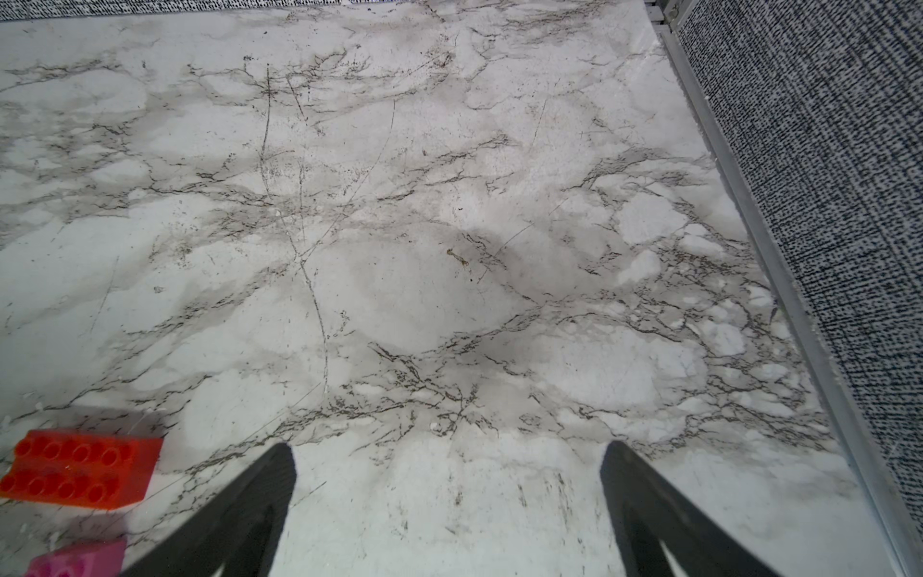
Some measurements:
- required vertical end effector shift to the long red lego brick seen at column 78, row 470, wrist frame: down 8.0 cm
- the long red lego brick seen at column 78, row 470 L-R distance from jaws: left 20.7 cm
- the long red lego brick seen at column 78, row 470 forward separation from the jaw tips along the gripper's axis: 5.1 cm
